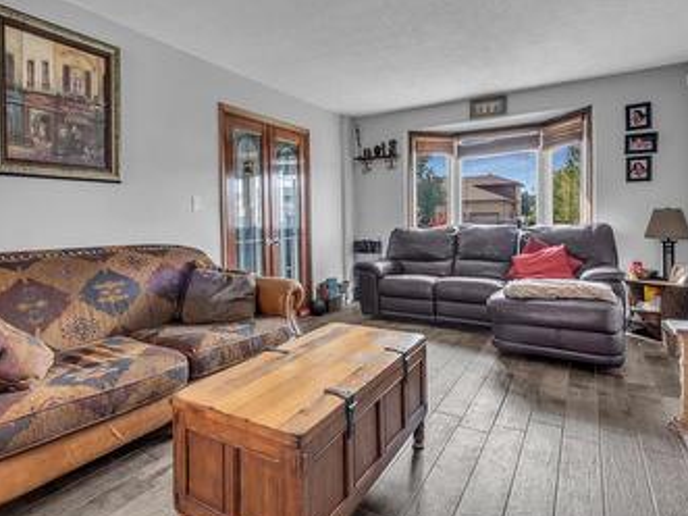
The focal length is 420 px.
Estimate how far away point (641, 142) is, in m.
4.059
